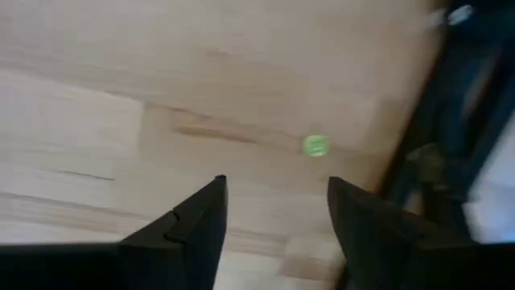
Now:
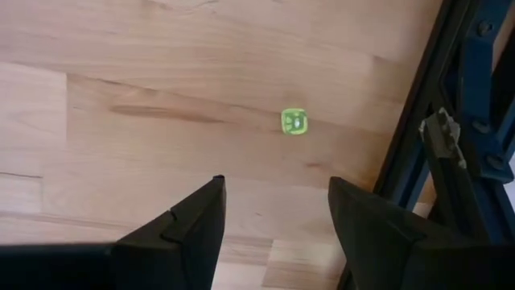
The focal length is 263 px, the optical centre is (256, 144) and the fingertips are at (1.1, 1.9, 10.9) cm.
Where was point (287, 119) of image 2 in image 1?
[310, 144]
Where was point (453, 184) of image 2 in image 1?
[431, 202]
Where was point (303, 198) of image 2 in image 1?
[315, 205]
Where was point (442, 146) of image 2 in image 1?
[428, 172]
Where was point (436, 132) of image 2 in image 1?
[422, 161]
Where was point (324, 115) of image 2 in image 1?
[338, 142]
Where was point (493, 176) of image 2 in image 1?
[460, 197]
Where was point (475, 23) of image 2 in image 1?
[452, 82]
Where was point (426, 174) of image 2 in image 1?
[412, 192]
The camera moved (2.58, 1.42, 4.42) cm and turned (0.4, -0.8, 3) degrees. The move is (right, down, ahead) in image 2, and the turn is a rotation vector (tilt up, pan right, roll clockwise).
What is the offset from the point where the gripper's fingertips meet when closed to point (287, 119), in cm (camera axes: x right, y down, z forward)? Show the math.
Match in image 1: (310, 144)
Lens distortion: small
Without the rotation = (310, 144) rotated by (-0.4, 0.8, -3) degrees = (314, 143)
Shift in x = 314 - 287 = 27 px
Pixels from centre = 314 - 256 = 58 px
Depth = (focal length * move right - pixels from centre * move ahead) / shift = (263 * 2.58 - 58 * 4.42) / 27 = (678.54 - 256.36) / 27 = 422.18 / 27 = 15.6 cm
Right of the camera = (x - centre x) * depth / focal length = (287 - 256) * 15.6 / 263 = 1.8 cm
Down from the camera = (y - centre y) * depth / focal length = (119 - 144) * 15.6 / 263 = -1.5 cm
Offset = (right, down, depth) - fingertips = (1.8, -1.5, 15.6) - (1.1, 1.9, 10.9) = (0.7, -3.4, 4.7) cm
If I closed now, would that point be between the fingertips? no
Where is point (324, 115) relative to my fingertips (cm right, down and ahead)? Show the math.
Match in image 1: (338, 142)
Lens distortion: small
Without the rotation = (338, 142) rotated by (-0.4, 0.8, -3) degrees = (342, 139)
Shift in y = 139 - 115 = 24 px
Pixels from centre = 139 - 144 = -5 px
Depth = (focal length * move down - pixels from centre * move ahead) / shift = (263 * 1.42 - (-5) * 4.42) / 24 = (373.46 - (-22.1)) / 24 = 395.56 / 24 = 16.5 cm
Right of the camera = (x - centre x) * depth / focal length = (324 - 256) * 16.5 / 263 = 4.3 cm
Down from the camera = (y - centre y) * depth / focal length = (115 - 144) * 16.5 / 263 = -1.8 cm
Offset = (right, down, depth) - fingertips = (4.3, -1.8, 16.5) - (1.1, 1.9, 10.9) = (3.2, -3.7, 5.6) cm
If I closed now, would that point be between the fingertips? no
